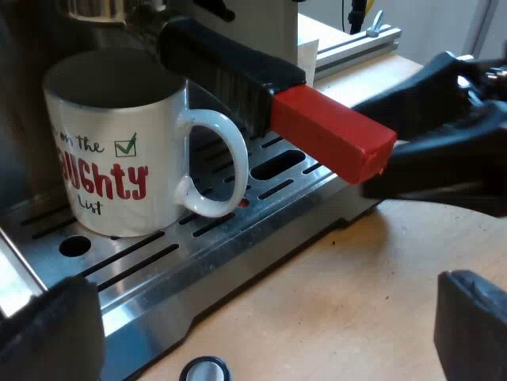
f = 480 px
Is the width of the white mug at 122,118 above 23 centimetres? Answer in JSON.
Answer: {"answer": false}
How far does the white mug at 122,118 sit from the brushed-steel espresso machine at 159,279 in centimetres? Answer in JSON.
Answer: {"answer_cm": 9.8}
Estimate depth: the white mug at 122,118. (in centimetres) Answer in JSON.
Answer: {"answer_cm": 25.8}
